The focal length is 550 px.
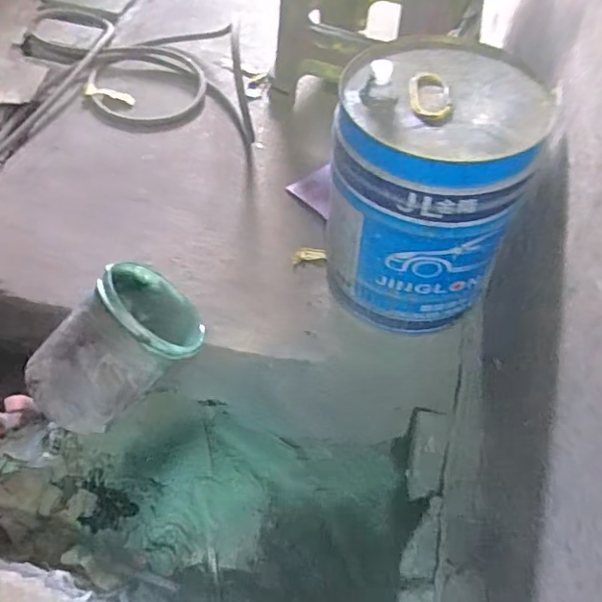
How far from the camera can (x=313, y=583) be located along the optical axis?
2.789 ft

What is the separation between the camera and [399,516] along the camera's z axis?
1.016 meters

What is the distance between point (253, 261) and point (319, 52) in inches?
18.90

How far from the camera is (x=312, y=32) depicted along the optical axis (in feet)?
3.755

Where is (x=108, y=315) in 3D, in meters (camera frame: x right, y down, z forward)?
(-0.142, 0.011, 0.408)

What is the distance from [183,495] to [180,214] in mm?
513

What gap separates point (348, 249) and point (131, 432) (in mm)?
515

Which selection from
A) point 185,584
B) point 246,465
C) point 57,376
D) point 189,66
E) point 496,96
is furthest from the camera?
point 189,66

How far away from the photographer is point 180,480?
937 millimetres

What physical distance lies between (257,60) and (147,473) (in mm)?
974

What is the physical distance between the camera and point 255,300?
94.0cm

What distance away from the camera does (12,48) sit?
1.365 metres

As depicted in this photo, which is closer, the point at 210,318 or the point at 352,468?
the point at 210,318

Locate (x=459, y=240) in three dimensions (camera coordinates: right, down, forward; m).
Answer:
(0.204, -0.077, 0.714)

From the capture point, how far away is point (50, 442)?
1.588 ft

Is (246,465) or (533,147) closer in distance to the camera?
(533,147)

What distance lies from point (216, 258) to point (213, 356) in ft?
0.673

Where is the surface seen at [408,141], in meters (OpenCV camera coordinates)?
(0.125, -0.185, 0.646)

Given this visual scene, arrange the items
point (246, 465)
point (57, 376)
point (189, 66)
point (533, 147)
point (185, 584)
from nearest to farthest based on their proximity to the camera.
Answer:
point (57, 376) < point (533, 147) < point (185, 584) < point (246, 465) < point (189, 66)

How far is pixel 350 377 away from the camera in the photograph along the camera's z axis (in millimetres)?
884

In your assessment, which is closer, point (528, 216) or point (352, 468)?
point (528, 216)

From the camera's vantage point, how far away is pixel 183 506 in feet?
2.987

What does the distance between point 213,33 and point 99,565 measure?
3.881 ft
